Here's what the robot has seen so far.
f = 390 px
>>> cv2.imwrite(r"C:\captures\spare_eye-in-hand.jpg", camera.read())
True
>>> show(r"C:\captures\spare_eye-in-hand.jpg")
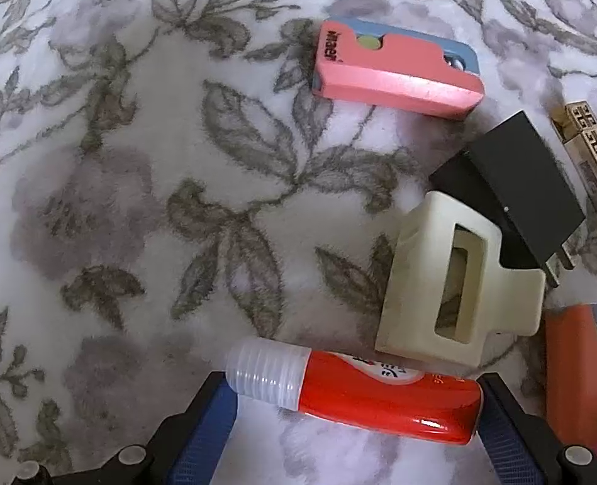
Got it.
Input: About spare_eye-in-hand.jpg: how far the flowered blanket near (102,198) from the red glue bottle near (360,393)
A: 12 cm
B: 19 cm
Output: A
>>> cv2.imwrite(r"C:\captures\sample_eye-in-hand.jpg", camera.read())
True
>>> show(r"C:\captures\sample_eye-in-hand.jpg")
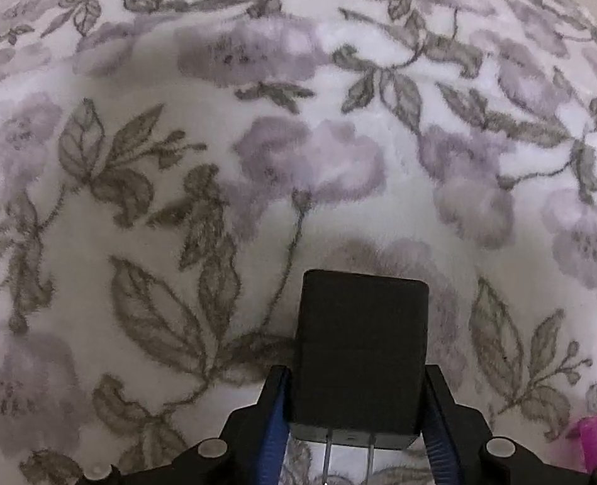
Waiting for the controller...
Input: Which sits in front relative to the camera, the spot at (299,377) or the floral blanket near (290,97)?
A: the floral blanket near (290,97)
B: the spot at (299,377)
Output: B
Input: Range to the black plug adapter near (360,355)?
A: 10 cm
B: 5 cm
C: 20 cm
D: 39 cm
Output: A
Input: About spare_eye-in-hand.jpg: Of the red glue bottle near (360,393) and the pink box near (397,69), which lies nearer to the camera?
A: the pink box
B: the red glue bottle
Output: B
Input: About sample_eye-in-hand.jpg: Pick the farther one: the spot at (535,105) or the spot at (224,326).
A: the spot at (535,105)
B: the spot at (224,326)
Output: A
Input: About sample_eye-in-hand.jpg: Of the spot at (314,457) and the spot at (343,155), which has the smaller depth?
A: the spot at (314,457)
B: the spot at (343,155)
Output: A
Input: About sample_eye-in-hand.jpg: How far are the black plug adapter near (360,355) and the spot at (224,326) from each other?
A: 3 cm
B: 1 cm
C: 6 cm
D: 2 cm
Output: C
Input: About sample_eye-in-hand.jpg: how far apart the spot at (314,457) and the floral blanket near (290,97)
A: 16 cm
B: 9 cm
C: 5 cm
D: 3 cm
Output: A
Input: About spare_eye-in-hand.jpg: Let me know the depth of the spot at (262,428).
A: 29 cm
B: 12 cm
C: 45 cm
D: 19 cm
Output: B
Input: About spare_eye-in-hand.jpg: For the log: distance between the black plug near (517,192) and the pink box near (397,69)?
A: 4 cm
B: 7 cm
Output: B
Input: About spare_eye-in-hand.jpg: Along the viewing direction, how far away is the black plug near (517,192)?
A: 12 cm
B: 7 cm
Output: A
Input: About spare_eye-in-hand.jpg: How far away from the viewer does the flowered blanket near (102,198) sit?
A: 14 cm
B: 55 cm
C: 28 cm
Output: A
